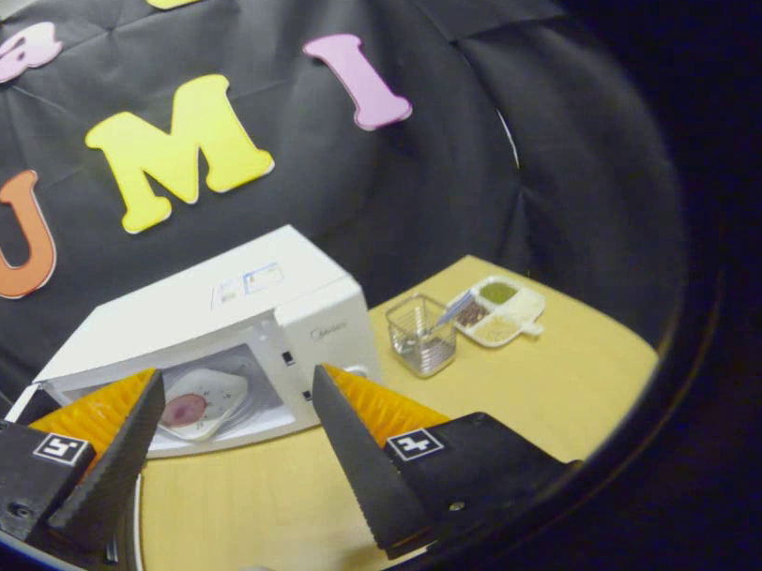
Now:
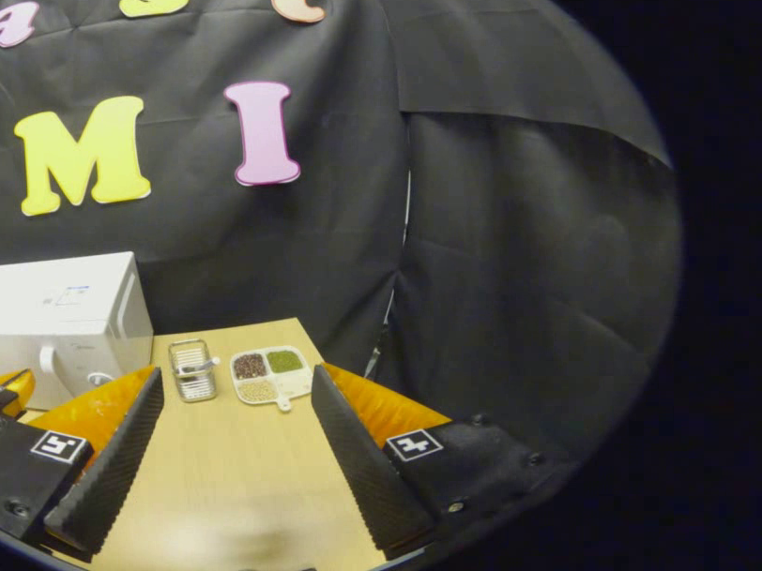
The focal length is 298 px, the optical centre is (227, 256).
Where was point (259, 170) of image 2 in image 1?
[375, 111]
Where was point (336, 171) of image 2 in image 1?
[433, 103]
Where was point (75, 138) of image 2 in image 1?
[165, 130]
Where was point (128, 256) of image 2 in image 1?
[290, 229]
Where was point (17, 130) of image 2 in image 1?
[90, 142]
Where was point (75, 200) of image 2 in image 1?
[189, 197]
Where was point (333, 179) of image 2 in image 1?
[434, 111]
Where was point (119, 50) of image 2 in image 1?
[172, 38]
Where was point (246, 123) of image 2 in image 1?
[340, 72]
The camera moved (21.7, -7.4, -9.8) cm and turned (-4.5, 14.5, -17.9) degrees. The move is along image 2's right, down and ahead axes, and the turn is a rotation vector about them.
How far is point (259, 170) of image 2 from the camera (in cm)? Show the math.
Same point in image 1: (375, 111)
Lens distortion: too large to triangulate
Depth ~ 71.6 cm
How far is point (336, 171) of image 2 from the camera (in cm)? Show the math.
Same point in image 1: (433, 103)
Lens distortion: too large to triangulate
Depth ~ 74.3 cm
